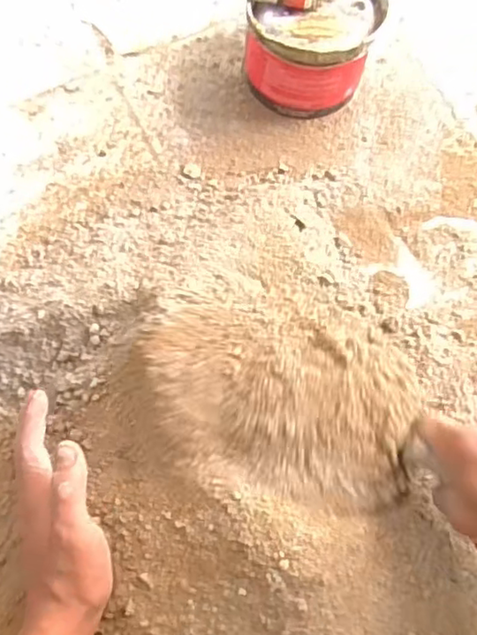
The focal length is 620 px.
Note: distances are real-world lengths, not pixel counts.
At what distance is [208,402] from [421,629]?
0.745ft

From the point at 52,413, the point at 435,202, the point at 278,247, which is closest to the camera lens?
the point at 52,413

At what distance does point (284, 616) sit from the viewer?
0.396 metres

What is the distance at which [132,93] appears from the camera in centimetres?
66.5

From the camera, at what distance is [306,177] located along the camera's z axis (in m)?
0.638

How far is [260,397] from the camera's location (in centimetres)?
42.7

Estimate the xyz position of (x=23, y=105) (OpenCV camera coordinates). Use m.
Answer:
(-0.223, -0.219, 0.649)

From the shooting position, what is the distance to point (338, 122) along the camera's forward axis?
669 mm

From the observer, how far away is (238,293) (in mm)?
498

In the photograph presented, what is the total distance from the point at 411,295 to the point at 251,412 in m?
0.255

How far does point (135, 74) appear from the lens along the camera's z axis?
2.210ft

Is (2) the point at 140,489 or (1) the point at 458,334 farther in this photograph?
(1) the point at 458,334

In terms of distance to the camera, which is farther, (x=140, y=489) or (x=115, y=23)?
(x=115, y=23)

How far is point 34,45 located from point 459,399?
0.559 meters

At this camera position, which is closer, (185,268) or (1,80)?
(185,268)

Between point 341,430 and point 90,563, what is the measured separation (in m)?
0.191

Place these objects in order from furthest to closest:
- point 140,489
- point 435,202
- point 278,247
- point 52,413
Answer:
point 435,202
point 278,247
point 52,413
point 140,489

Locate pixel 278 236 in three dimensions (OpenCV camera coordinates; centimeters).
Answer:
(3.6, -7.3, 57.3)

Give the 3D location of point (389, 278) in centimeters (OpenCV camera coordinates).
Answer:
(14.6, -3.7, 61.3)

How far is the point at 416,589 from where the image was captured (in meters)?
0.448

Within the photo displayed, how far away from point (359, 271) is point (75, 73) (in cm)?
36.5

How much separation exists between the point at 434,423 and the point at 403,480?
6.1cm

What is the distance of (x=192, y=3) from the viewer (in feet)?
2.337
